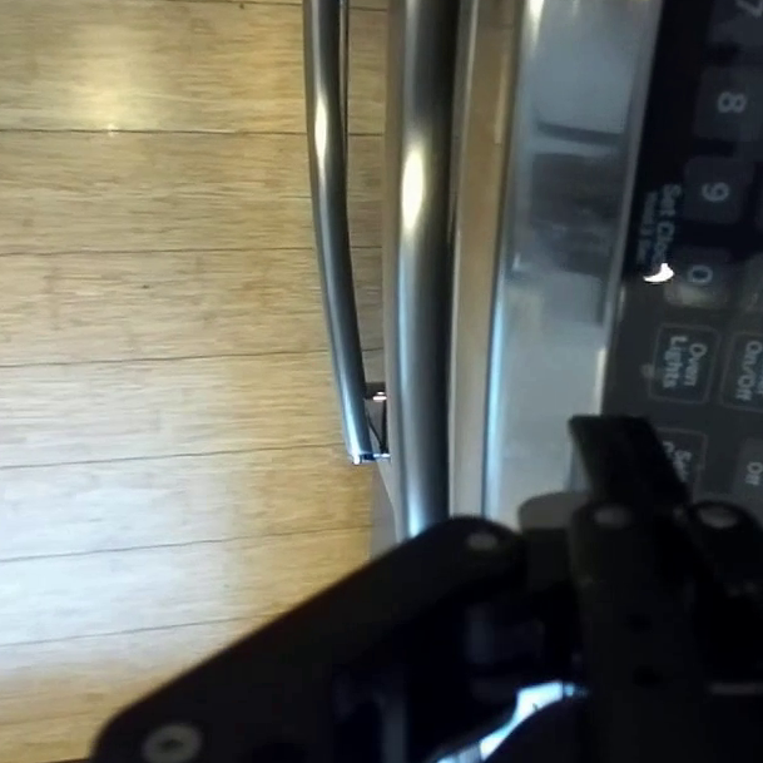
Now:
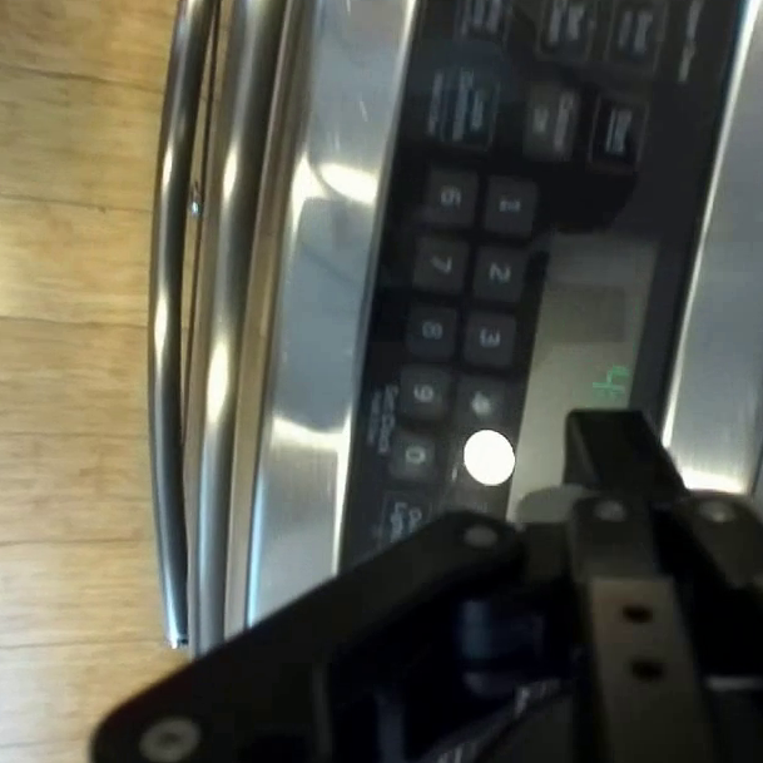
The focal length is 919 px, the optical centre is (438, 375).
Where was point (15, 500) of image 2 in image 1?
[185, 317]
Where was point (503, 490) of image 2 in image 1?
out of view
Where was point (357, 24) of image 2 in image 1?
out of view
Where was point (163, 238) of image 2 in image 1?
[316, 33]
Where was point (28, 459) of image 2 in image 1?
[193, 275]
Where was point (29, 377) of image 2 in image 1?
[185, 192]
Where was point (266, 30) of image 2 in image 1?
out of view
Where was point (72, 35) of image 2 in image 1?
out of view
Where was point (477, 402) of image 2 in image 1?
out of view
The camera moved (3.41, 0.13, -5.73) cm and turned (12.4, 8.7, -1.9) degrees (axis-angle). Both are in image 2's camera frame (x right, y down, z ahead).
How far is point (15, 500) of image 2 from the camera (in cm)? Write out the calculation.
In image 1: (185, 317)
Lens distortion: small
Without the rotation = (185, 317) rotated by (-12.4, -8.7, 1.9) degrees = (22, 508)
Disparity in y = 508 - 500 = 8 px, too small to triangulate
Estimated depth: about 110.7 cm
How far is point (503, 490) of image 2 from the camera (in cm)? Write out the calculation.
In image 1: out of view, so can't triangulate
Estimated depth: about 27.8 cm
